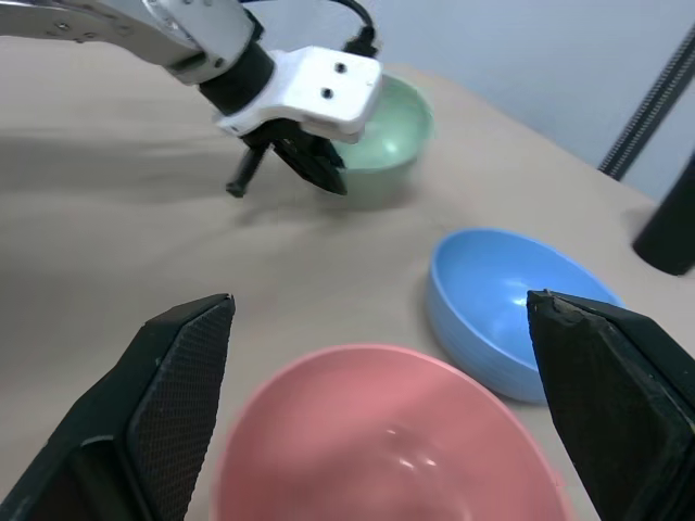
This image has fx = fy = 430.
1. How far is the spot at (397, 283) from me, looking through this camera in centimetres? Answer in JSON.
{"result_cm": 31.9}
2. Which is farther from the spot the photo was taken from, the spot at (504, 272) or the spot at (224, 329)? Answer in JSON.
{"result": "spot at (504, 272)"}
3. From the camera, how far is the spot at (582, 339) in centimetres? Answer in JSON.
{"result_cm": 7.7}
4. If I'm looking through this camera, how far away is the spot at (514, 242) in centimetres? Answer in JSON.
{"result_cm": 30.9}
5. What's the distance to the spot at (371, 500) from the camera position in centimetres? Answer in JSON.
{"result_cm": 19.5}
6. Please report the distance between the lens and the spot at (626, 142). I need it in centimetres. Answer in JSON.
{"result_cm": 76.9}
